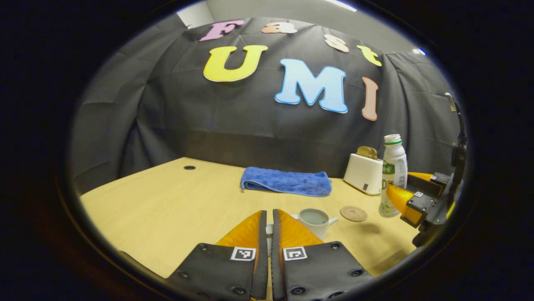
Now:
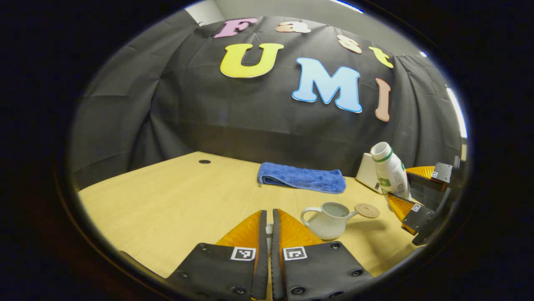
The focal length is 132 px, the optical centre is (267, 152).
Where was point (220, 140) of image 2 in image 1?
[204, 145]
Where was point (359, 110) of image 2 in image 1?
[345, 110]
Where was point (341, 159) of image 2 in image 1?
[326, 161]
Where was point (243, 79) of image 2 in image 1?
[226, 83]
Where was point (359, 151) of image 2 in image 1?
[346, 152]
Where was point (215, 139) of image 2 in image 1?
[199, 144]
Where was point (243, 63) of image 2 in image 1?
[226, 67]
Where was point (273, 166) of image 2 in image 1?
[257, 171]
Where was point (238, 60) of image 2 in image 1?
[221, 64]
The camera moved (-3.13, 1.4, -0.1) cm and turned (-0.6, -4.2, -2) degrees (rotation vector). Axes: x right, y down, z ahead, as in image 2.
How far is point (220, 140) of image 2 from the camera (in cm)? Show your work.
Same point in image 1: (204, 145)
Lens distortion: small
With the camera's turn undone = (204, 145) rotated by (0.6, 4.2, 2) degrees = (216, 142)
Disparity in x = 216 - 220 = -4 px, too small to triangulate
Depth by eye: about 69.6 cm
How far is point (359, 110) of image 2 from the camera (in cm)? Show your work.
Same point in image 1: (345, 110)
Lens distortion: too large to triangulate
Depth by eye: about 57.0 cm
